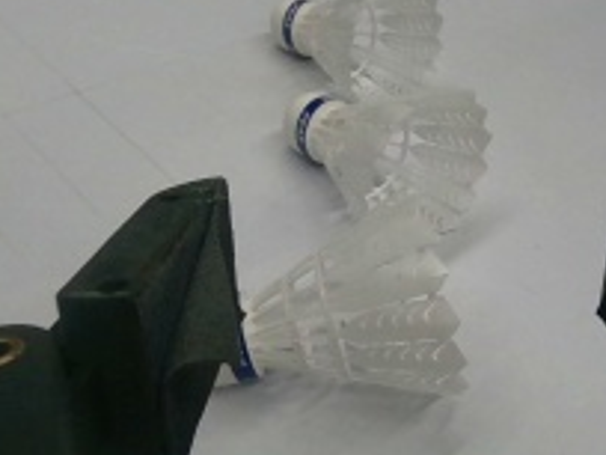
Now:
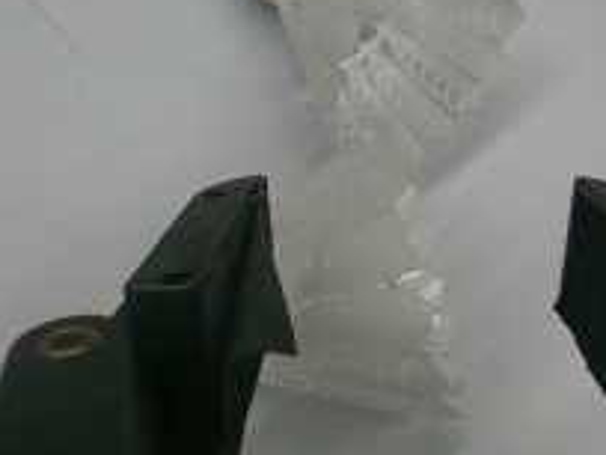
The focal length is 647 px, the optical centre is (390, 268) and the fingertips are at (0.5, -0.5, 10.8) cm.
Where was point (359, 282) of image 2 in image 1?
[383, 299]
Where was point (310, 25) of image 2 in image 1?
[343, 175]
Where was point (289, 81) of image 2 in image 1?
[324, 206]
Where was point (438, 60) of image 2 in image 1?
[428, 199]
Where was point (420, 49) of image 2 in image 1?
[416, 191]
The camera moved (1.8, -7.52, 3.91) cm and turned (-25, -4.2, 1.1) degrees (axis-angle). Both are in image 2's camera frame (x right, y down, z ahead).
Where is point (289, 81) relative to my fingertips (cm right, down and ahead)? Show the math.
Match in image 1: (324, 206)
Lens distortion: small
With the camera's turn undone = (324, 206) rotated by (25, 4.2, -1.1) degrees = (362, -110)
Shift in y = -110 - 81 = -191 px
Pixels from centre = -110 - 268 = -378 px
Depth = (focal length · move down - pixels from centre · move ahead) / shift = (647 · (-7.52) - (-378) · 3.91) / (-191) = (-4865.44 - (-1477.98)) / (-191) = -3387.46 / (-191) = 17.7 cm
Right of the camera = (x - centre x) · depth / focal length = (289 - 390) · 17.7 / 647 = -2.8 cm
Down from the camera = (y - centre y) · depth / focal length = (81 - 268) · 17.7 / 647 = -5.1 cm
From the fingertips = (right, down, depth) - fingertips = (-2.8, -5.1, 17.7) - (0.5, -0.5, 10.8) = (-3.3, -4.6, 6.9) cm
Is that point where the fingertips would close? no
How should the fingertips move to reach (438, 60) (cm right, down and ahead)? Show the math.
Match in image 1: (428, 199)
Lens distortion: small
With the camera's turn undone = (428, 199) rotated by (25, 4.2, -1.1) degrees = (482, -126)
Shift in y = -126 - 60 = -186 px
Pixels from centre = -126 - 268 = -394 px
Depth = (focal length · move down - pixels from centre · move ahead) / shift = (647 · (-7.52) - (-394) · 3.91) / (-186) = (-4865.44 - (-1540.54)) / (-186) = -3324.9 / (-186) = 17.9 cm
Right of the camera = (x - centre x) · depth / focal length = (438 - 390) · 17.9 / 647 = 1.3 cm
Down from the camera = (y - centre y) · depth / focal length = (60 - 268) · 17.9 / 647 = -5.8 cm
From the fingertips = (right, down, depth) - fingertips = (1.3, -5.8, 17.9) - (0.5, -0.5, 10.8) = (0.8, -5.3, 7.1) cm
Is that point where the fingertips would close? no
